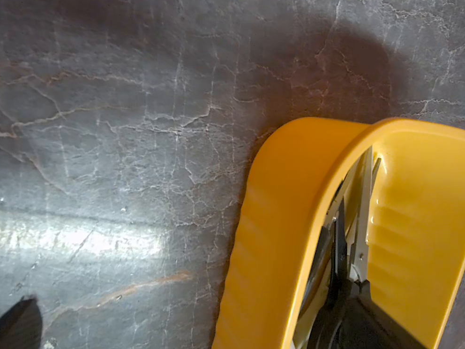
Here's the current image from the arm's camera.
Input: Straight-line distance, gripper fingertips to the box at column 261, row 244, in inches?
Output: 3.1
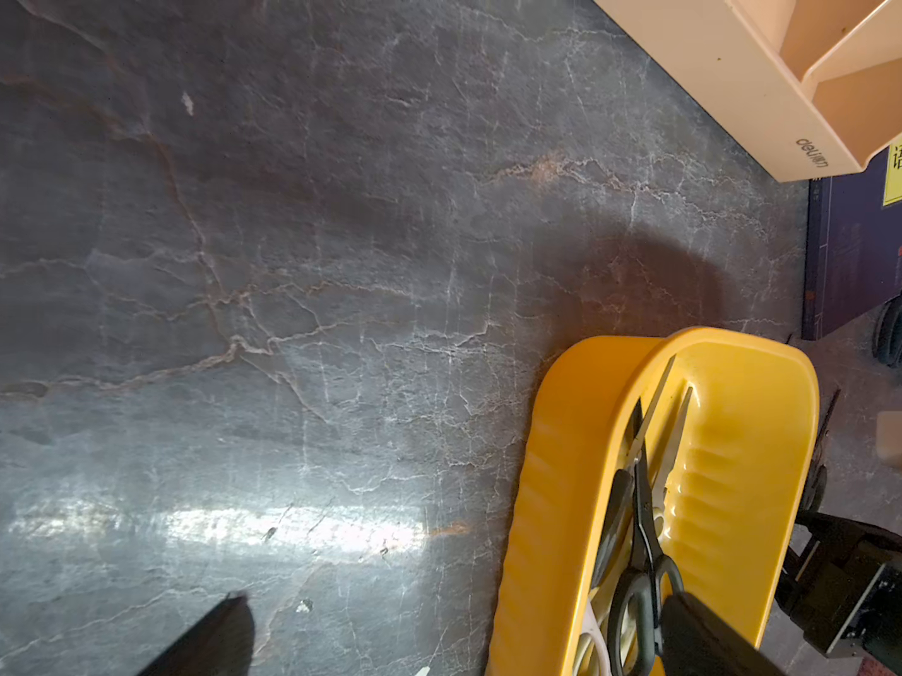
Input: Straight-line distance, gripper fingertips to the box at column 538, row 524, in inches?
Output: 4.4
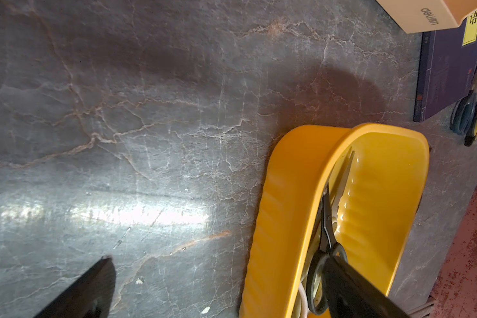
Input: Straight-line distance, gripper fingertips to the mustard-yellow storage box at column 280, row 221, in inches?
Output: 3.4
